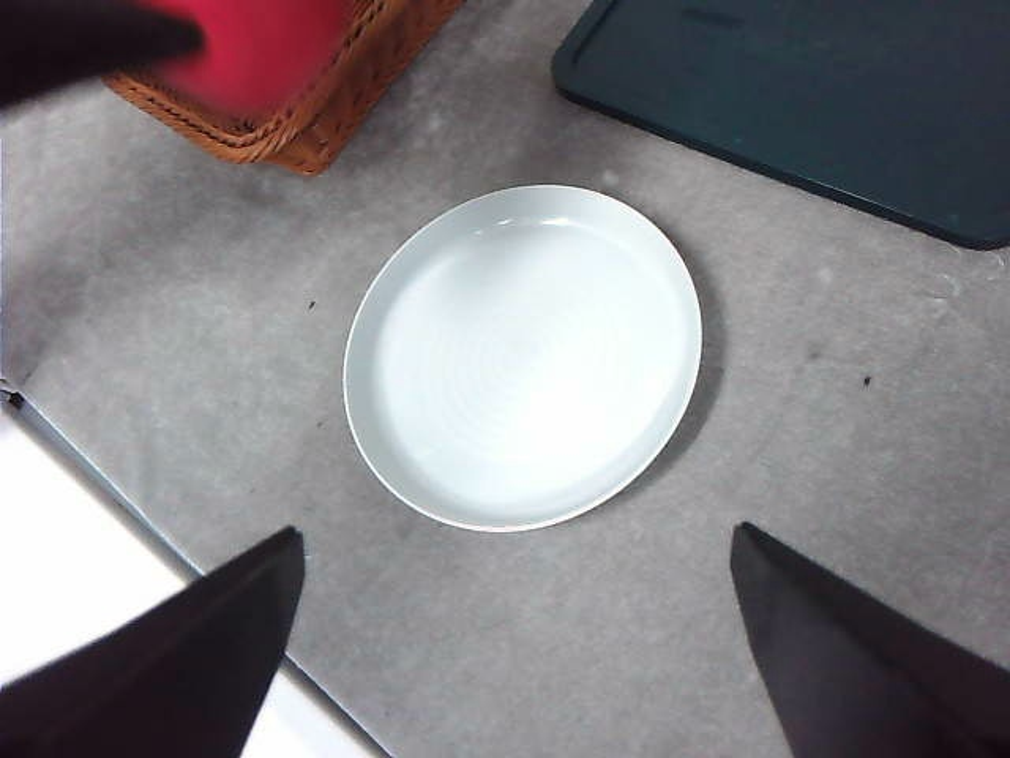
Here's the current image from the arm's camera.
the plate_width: 18.6 cm
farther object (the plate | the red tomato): the plate
